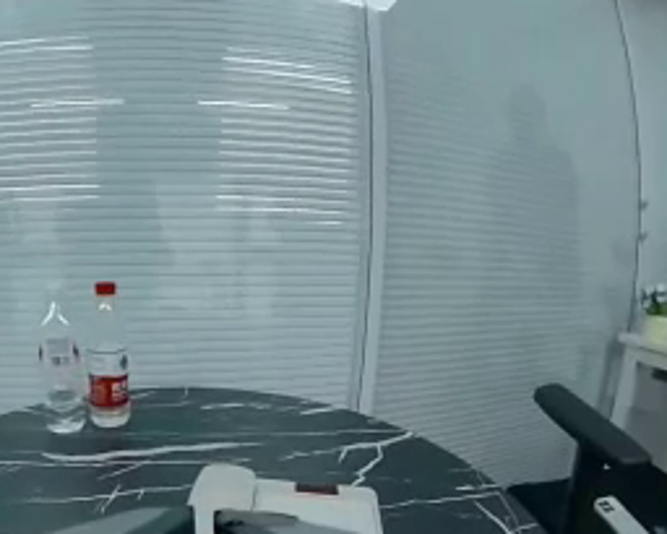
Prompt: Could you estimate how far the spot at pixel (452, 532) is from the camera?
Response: 37.3 cm

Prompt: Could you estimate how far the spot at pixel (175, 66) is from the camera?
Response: 69.1 cm

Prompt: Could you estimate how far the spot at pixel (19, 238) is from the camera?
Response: 58.4 cm

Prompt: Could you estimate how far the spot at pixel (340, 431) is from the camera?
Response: 59.8 cm

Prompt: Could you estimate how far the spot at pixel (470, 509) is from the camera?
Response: 41.9 cm

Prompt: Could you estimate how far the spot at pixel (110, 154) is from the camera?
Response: 65.1 cm

